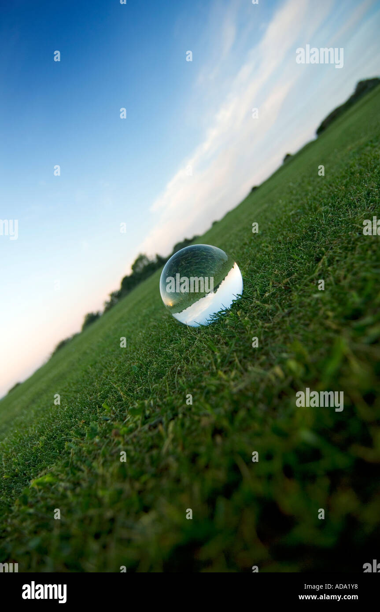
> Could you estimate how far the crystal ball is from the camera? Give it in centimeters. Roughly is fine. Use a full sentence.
The distance from the camera to the crystal ball is 30 cm.
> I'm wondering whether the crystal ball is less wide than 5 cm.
Nope
